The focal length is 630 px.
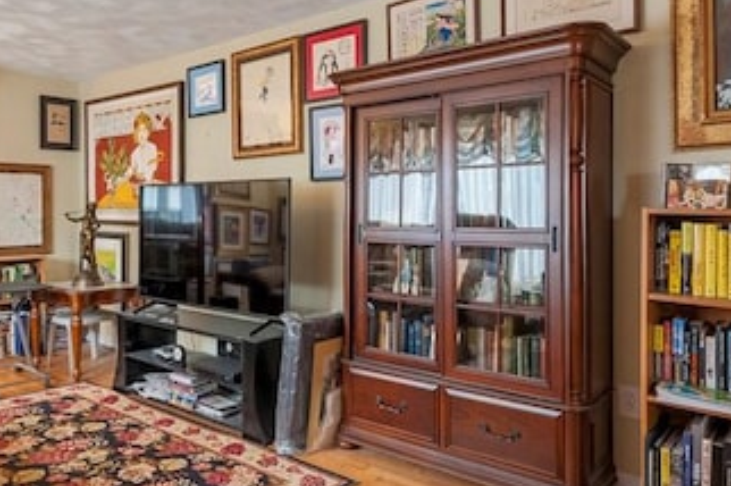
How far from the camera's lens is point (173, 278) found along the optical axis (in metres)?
3.55

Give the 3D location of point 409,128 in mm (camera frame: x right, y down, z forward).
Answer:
(169, -497, 2769)

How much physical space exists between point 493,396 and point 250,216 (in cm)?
146

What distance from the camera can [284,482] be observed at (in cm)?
257

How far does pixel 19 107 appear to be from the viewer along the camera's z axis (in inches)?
173

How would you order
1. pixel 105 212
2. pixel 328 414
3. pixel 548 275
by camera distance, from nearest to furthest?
pixel 548 275, pixel 328 414, pixel 105 212

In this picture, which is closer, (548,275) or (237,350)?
(548,275)

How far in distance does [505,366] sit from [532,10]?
4.85ft

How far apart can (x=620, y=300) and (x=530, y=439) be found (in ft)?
2.16

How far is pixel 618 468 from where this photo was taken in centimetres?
269

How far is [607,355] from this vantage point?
2626 millimetres

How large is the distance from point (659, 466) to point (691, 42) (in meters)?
1.49

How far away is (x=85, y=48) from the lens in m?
3.87

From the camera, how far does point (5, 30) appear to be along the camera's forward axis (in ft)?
11.2

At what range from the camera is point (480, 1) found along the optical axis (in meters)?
2.90

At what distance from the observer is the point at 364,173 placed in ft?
9.42

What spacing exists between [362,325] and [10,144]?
321cm

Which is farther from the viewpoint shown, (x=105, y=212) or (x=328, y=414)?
(x=105, y=212)

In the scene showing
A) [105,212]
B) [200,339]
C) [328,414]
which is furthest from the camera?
[105,212]

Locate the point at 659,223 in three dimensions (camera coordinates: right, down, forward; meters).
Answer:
(1.01, -0.07, 2.42)

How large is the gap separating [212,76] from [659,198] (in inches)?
102

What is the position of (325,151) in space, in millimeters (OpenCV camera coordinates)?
(-234, -497, 3389)

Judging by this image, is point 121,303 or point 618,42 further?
point 121,303
